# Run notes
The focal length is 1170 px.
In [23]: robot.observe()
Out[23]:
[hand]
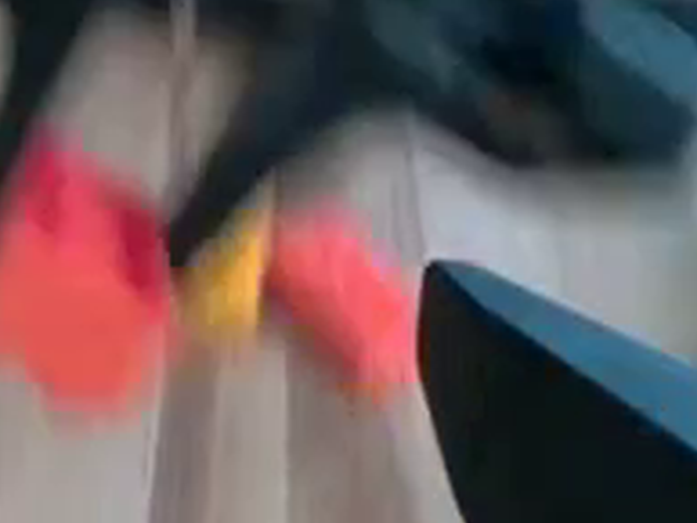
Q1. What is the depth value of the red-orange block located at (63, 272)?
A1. 21.8 cm

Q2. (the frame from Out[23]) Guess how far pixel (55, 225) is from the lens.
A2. 22.0 cm

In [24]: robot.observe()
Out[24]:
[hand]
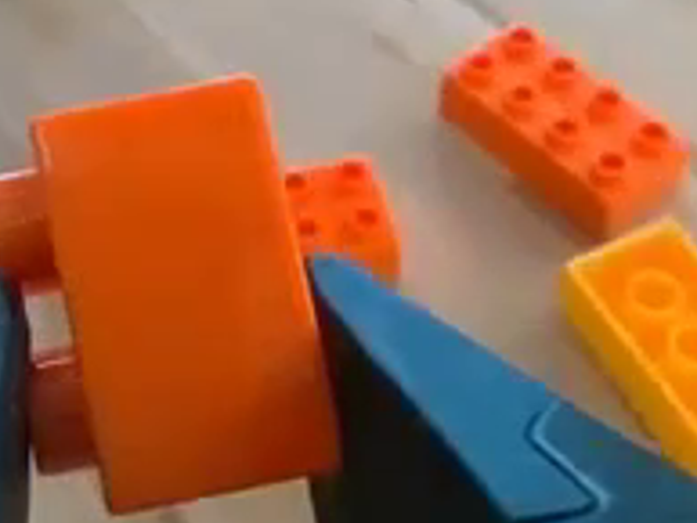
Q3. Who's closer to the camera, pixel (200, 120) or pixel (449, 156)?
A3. pixel (200, 120)

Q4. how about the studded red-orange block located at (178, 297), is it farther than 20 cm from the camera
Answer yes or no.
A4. no

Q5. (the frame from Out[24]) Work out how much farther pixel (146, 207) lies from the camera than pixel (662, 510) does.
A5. 2.3 cm

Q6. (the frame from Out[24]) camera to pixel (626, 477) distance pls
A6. 7.4 cm

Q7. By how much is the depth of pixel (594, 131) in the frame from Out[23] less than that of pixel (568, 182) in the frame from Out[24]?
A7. 10.6 cm

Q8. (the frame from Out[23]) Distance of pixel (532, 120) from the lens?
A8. 24.1 cm

